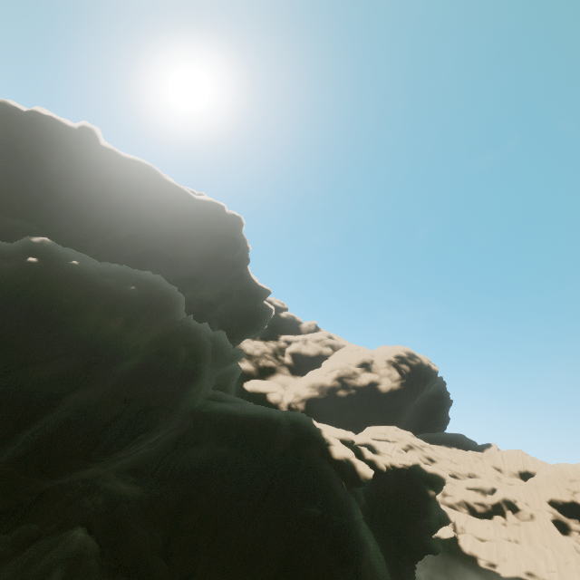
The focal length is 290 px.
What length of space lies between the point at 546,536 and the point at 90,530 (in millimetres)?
50551

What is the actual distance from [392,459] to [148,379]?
23.7 meters

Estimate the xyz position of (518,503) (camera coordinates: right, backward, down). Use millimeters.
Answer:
(31735, -40219, 29598)

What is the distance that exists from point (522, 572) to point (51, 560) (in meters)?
44.8

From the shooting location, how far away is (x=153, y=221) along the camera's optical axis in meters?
33.2

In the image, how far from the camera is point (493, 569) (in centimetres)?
3322

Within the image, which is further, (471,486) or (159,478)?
(471,486)

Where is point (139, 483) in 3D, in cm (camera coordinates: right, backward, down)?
(-852, -1638, 1093)

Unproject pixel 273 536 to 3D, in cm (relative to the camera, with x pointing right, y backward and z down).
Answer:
(-99, -1705, 1446)

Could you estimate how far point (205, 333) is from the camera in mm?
20062

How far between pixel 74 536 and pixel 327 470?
45.3 feet

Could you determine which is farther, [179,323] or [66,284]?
[179,323]

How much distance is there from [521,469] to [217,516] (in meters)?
60.2

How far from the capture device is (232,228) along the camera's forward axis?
4422cm

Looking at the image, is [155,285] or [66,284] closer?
[66,284]

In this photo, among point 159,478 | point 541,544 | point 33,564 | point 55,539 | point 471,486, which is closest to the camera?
point 33,564

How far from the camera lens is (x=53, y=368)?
14391mm

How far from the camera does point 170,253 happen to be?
34.4m

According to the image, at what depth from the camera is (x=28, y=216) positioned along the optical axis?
29312 mm

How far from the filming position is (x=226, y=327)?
4953 centimetres

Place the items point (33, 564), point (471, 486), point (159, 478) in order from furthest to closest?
point (471, 486) → point (159, 478) → point (33, 564)

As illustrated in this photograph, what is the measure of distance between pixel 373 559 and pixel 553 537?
3374 cm

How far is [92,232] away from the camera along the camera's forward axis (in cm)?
3083
